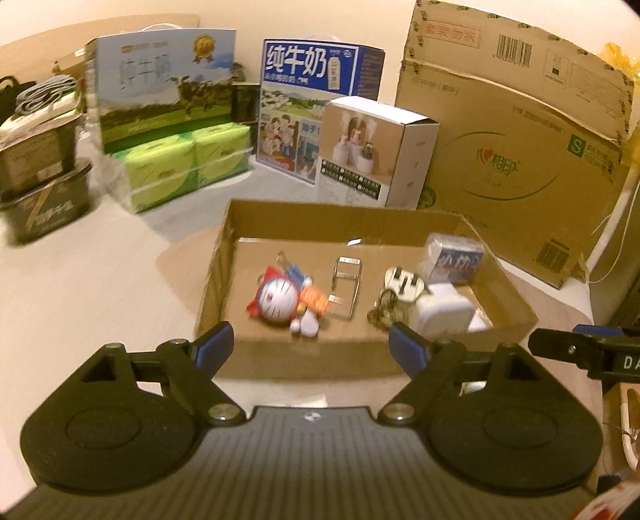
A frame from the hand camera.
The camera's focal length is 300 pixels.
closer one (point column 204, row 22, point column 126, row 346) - Point column 126, row 346
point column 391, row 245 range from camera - 42.3 centimeters
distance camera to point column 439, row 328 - 25.0 centimeters
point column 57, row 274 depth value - 28.8 centimeters
